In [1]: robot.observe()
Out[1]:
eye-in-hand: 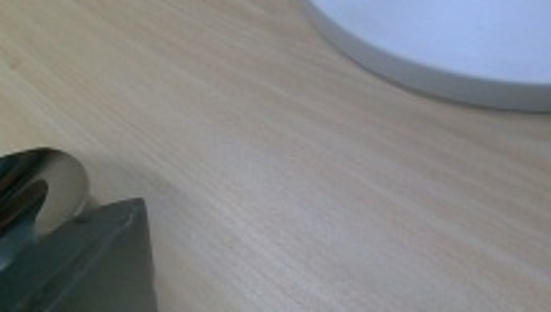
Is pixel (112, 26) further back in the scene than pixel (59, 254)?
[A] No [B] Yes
[B]
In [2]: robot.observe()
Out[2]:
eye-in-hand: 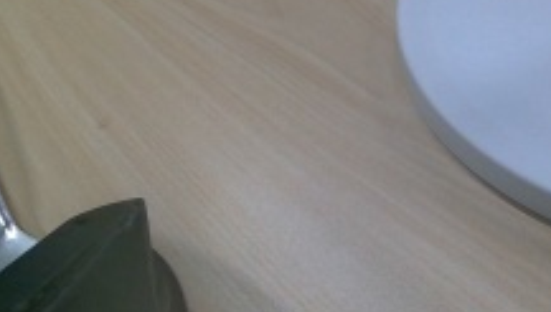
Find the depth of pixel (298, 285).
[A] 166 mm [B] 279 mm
[A]
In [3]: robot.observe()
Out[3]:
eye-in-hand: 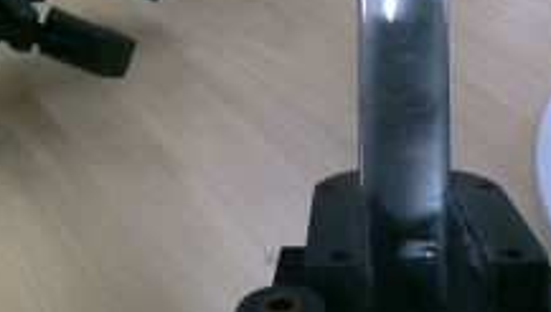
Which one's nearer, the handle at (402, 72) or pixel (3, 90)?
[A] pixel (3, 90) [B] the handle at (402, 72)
[B]
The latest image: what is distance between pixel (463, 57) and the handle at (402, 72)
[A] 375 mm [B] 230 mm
[B]
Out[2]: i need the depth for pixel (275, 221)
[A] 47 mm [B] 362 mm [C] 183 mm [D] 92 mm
[C]
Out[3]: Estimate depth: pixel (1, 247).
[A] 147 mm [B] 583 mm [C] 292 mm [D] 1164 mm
[C]
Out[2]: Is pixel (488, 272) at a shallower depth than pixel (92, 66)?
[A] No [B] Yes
[B]
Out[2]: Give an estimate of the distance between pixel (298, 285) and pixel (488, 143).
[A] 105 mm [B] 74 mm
[B]
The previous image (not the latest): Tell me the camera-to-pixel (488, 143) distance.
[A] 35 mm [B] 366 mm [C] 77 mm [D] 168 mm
[D]
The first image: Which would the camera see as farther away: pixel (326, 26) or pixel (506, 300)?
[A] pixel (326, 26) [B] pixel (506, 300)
[A]
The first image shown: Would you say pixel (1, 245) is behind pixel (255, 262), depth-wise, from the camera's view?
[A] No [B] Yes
[B]
